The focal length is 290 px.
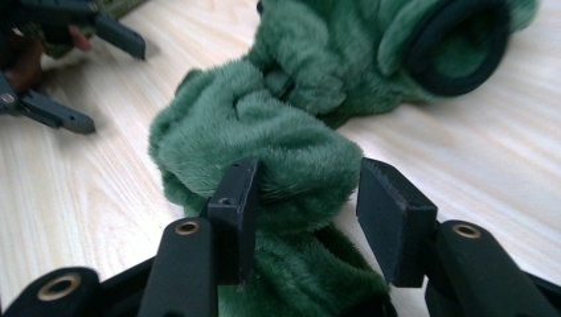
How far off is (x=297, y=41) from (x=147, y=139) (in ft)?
0.409

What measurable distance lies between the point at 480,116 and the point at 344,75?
7.7 centimetres

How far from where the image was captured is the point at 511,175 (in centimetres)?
13.5

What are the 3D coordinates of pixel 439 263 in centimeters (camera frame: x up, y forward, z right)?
(-2.3, 6.3, 3.5)

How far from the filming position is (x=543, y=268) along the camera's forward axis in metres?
0.115

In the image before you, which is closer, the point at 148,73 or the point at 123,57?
the point at 148,73

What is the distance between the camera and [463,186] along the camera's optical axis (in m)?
0.138

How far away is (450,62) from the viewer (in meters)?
0.131

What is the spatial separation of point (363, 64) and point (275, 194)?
88mm

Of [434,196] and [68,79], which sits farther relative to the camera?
[68,79]

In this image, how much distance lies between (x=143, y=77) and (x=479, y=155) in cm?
24.9

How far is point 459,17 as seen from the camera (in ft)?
0.383

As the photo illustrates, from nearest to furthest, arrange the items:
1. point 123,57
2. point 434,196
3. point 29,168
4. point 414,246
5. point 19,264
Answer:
point 414,246 < point 434,196 < point 19,264 < point 29,168 < point 123,57

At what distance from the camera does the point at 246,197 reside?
0.077m

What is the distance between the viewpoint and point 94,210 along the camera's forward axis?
0.183m

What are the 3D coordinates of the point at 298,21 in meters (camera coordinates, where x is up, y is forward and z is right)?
(0.075, 0.157, 0.010)

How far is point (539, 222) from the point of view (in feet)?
0.404

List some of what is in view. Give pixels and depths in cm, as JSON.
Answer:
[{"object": "plush", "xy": [265, 141], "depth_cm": 11.0}]
